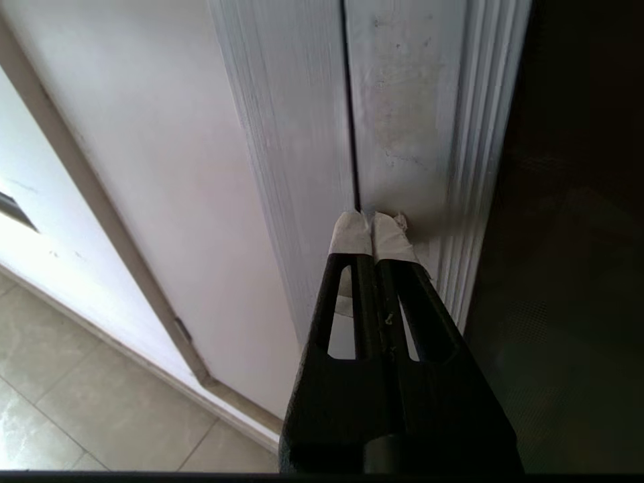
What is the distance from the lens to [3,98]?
688 mm

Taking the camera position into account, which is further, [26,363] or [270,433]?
[26,363]

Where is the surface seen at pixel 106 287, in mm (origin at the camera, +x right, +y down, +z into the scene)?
(-543, 116, 1115)

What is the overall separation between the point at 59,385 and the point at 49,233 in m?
0.772

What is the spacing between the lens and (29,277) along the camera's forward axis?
1723 millimetres

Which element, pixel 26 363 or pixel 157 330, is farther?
pixel 26 363

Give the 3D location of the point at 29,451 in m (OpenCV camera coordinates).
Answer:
(-0.931, 0.667, 1.401)

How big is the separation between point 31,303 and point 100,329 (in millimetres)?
490

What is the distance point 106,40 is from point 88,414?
136.6 cm

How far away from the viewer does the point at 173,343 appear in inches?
44.47

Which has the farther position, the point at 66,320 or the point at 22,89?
the point at 66,320

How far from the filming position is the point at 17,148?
80.1cm

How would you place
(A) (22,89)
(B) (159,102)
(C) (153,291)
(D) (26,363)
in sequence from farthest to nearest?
(D) (26,363) > (C) (153,291) > (A) (22,89) > (B) (159,102)

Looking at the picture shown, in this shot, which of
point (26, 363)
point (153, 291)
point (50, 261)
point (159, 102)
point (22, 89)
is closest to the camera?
point (159, 102)

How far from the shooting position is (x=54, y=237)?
1.060 metres

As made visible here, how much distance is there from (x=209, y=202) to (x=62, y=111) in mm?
301

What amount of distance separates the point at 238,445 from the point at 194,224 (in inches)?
35.99

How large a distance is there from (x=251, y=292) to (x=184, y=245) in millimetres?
140

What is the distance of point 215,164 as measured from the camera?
0.533 metres

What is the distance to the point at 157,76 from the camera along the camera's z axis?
0.482 m

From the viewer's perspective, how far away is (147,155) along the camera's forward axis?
61.3 centimetres

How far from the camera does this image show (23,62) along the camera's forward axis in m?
0.637

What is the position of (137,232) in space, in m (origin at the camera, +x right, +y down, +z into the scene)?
(-0.346, -0.017, 0.830)
